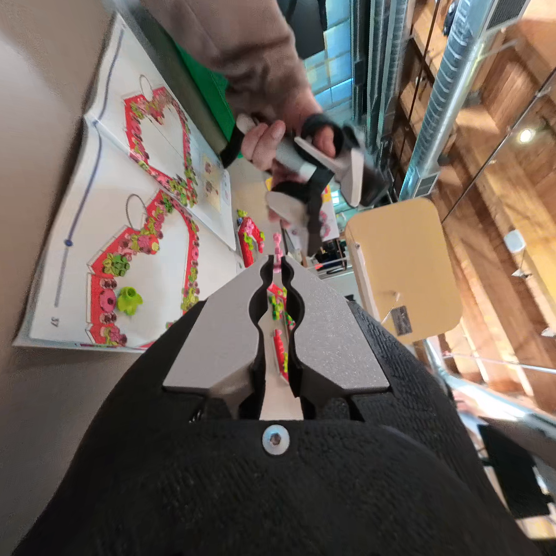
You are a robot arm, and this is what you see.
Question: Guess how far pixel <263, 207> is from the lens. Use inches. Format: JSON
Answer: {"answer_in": 19}

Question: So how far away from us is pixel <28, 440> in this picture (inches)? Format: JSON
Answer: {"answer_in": 3}

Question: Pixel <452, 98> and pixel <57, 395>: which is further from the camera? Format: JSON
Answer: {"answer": "pixel <452, 98>"}

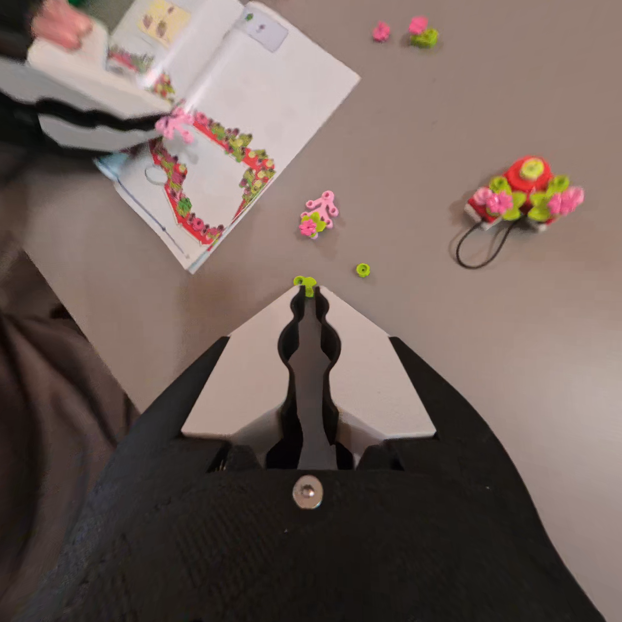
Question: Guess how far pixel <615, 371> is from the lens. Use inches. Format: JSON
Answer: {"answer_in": 4}

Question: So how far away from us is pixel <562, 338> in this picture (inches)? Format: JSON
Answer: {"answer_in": 5}

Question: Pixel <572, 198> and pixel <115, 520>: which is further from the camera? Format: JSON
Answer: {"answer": "pixel <572, 198>"}

